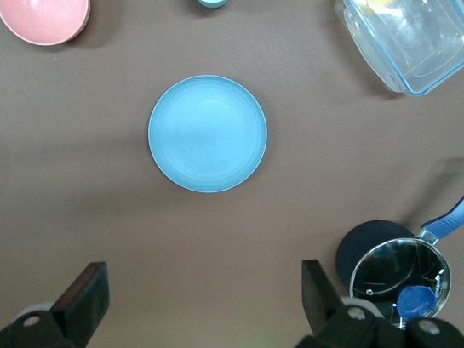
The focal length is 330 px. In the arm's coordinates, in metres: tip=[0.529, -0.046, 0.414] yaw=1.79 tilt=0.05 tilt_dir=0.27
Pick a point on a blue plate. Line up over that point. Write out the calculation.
Blue plate: pixel (207, 128)
Going straight down, the gripper lands at: (218, 139)
Error right in the picture ≈ -0.019 m
Error up in the picture ≈ 0.019 m
Picture right, in the arm's axes = (cos(yaw), sin(yaw)) = (cos(1.79), sin(1.79)) = (-0.217, 0.976)
Picture up, in the arm's axes = (-sin(yaw), cos(yaw)) = (-0.976, -0.217)
Move = error right * picture right + error up * picture up = -0.019 * (-0.217, 0.976) + 0.019 * (-0.976, -0.217) = (-0.014, -0.023) m
Goal = tip + move = (0.529, -0.046) + (-0.014, -0.023) = (0.515, -0.069) m
Length of the move = sqrt((-0.014)^2 + (-0.023)^2) = 0.027 m
Already lined up (within 0.02 m)? 0.027 >= 0.02, so no
